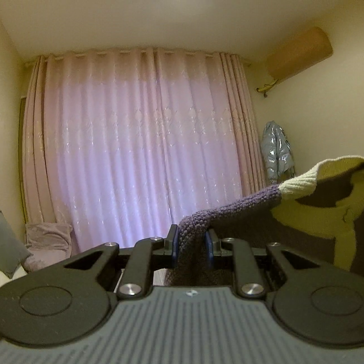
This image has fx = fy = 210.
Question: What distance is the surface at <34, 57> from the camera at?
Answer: about 1.6m

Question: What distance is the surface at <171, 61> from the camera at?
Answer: about 2.2m

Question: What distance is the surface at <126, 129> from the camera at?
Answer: about 2.0m

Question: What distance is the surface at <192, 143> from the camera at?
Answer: about 2.2m

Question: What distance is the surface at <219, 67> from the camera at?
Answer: about 2.3m

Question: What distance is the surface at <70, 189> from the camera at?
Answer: about 1.8m

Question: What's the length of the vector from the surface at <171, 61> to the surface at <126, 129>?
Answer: about 1.0m

